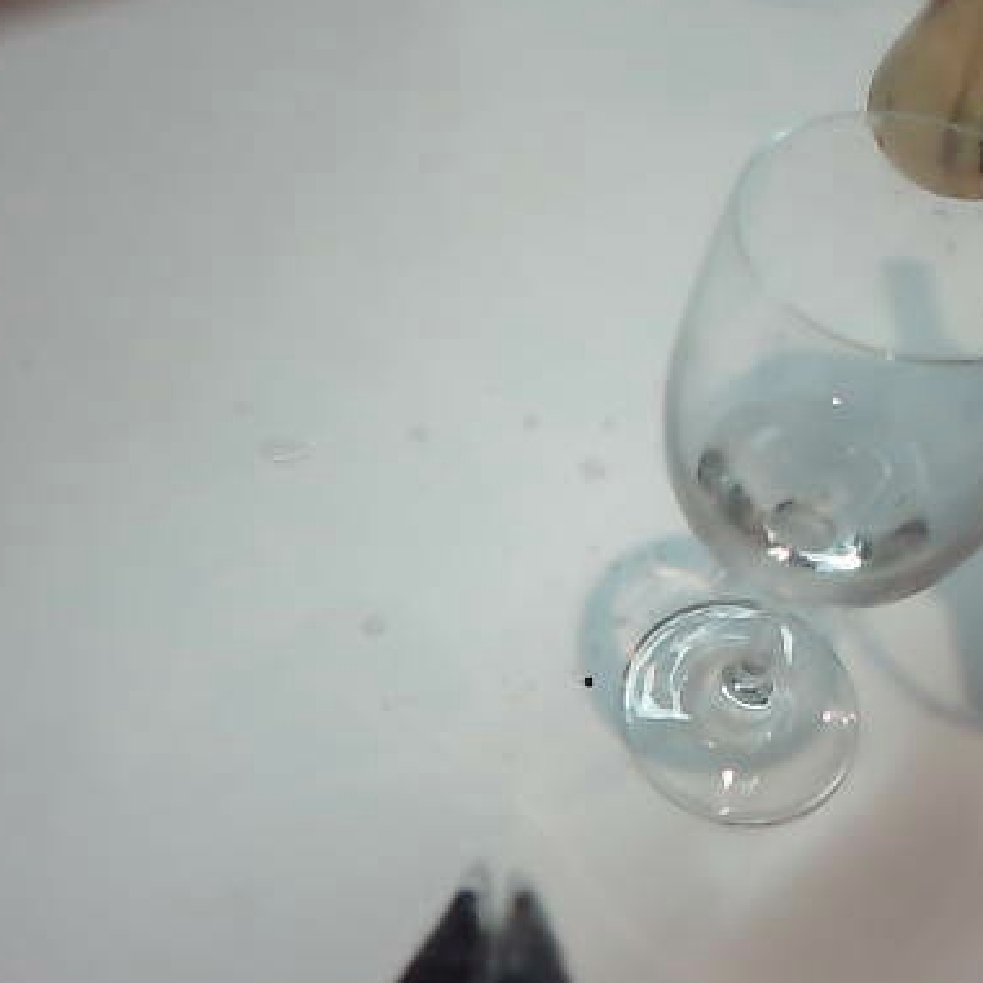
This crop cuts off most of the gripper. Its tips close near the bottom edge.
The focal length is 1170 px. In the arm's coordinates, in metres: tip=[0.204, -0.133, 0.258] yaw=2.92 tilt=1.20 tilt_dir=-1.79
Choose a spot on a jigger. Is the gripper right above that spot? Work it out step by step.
Jigger: pixel (979, 89)
Where the gripper would land: below the picture
Error right in the picture ≈ 0.086 m
Error up in the picture ≈ 0.193 m
Picture right, in the arm's axes = (cos(yaw), sin(yaw)) = (cos(2.92), sin(2.92)) = (-0.976, 0.220)
Picture up, in the arm's axes = (-sin(yaw), cos(yaw)) = (-0.220, -0.976)
Move = error right × picture right + error up × picture up = 0.086 × (-0.976, 0.220) + 0.193 × (-0.220, -0.976) = (-0.126, -0.169) m
New position = tip + move = (0.204, -0.133) + (-0.126, -0.169) = (0.078, -0.302) m
Length of the move = √((-0.126)² + (-0.169)²) = 0.211 m
Lined up (within 0.02 m)? 0.211 ≥ 0.02, so no
